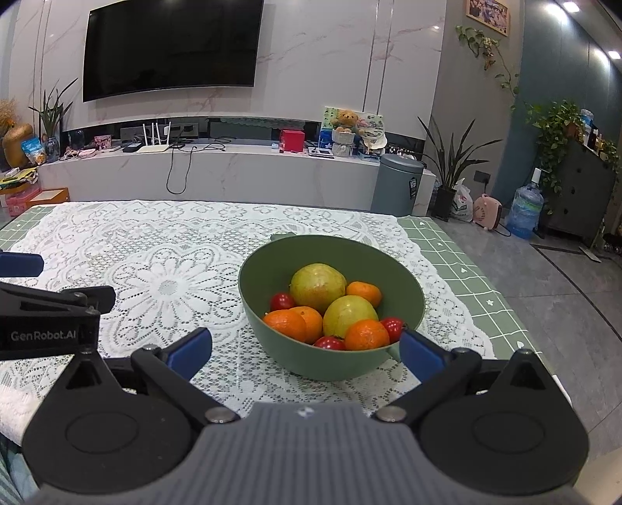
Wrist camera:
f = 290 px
The depth of the green bowl @ column 280, row 342 is 23.4 centimeters.
The Euclidean distance from the green bowl @ column 280, row 342 to the yellow-green fruits @ column 318, row 286 measures 11.5 centimeters.
The distance between the lens and the tablecloth @ column 156, row 249 is 45.5 centimeters.
Measured point to point, point column 294, row 114 and the tablecloth @ column 156, row 249 are 152.5 centimeters apart.
Seen from the camera, the yellow-green fruits @ column 318, row 286 lies at a depth of 33.7 centimeters.
